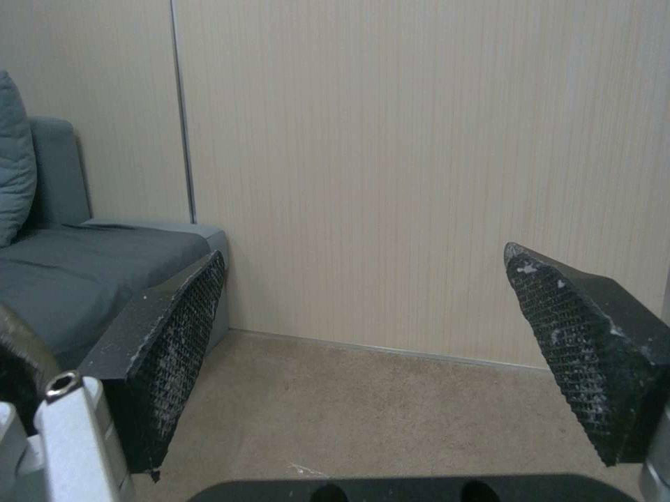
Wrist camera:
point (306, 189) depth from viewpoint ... 95.6 centimetres.
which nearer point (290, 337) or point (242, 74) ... Point (242, 74).
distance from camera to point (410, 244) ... 91.6 centimetres.
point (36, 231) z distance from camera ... 100.9 centimetres.
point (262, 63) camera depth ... 90.7 centimetres.
